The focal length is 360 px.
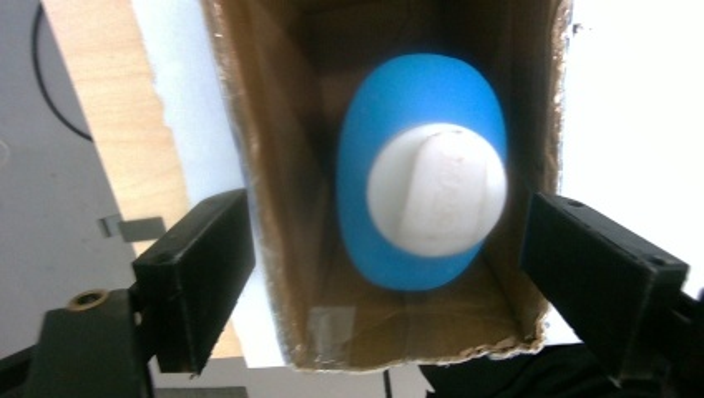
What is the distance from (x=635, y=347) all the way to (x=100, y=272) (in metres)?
1.38

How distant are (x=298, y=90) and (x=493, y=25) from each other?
0.10 meters

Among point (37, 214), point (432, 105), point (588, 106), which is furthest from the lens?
point (37, 214)

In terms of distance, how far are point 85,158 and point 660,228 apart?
124.8cm

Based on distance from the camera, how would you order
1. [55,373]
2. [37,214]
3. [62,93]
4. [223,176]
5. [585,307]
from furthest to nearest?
[37,214] → [62,93] → [223,176] → [585,307] → [55,373]

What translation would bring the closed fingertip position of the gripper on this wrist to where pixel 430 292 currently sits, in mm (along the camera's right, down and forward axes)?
(26, 35, 49)

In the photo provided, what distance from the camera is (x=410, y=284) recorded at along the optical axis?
0.12m

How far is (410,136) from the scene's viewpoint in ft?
0.28

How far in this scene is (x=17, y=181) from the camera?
1.05 meters

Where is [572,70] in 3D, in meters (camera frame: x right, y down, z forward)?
(0.152, -0.089, 0.248)

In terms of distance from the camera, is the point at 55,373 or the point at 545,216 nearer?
the point at 55,373

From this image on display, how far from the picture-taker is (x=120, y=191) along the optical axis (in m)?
0.32

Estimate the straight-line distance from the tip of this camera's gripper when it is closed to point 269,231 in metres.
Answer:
0.04

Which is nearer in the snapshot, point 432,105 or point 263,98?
point 432,105

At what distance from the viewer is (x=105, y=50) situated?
0.929 feet

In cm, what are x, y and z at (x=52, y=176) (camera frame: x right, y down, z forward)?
(-87.5, -6.7, 104.2)

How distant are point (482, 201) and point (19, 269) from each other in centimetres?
155.3

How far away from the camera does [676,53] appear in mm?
240

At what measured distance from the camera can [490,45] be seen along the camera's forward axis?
0.495ft

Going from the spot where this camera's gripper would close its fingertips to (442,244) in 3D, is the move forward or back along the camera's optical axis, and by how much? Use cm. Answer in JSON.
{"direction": "back", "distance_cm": 2.4}

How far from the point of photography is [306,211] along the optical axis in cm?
17.4

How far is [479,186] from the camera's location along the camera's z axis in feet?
0.27

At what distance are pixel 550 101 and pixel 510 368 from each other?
399mm

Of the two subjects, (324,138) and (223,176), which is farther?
(223,176)

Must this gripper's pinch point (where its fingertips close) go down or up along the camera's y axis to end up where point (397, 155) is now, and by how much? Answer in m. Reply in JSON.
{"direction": "up", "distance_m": 0.018}

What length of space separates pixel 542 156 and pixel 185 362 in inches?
4.45

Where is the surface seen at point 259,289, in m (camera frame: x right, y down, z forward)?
(-0.086, 0.084, 0.336)
